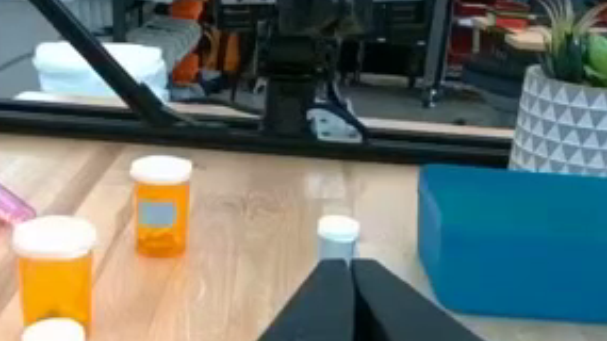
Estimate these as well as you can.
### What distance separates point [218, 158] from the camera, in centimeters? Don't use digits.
seventy-three centimetres

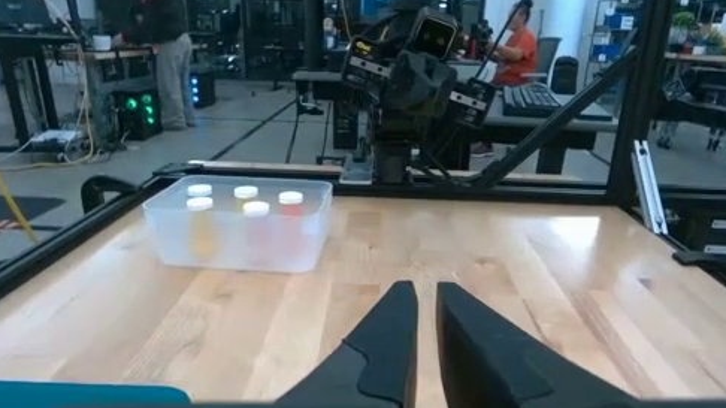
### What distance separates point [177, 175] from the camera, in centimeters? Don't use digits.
seventy-eight centimetres

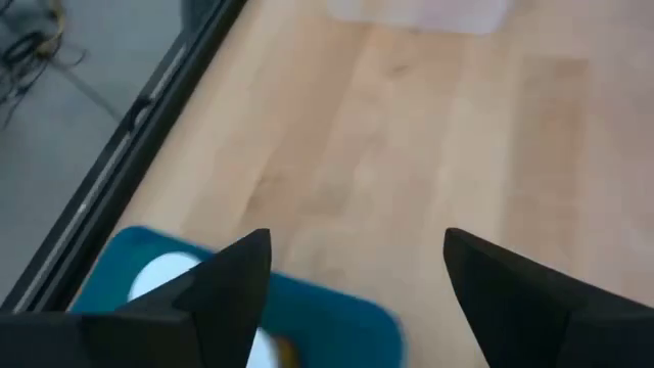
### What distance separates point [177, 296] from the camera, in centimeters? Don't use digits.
six centimetres

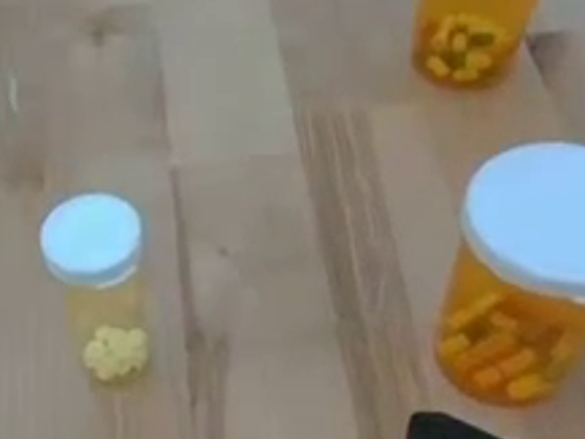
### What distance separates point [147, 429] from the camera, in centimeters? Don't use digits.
twenty-five centimetres

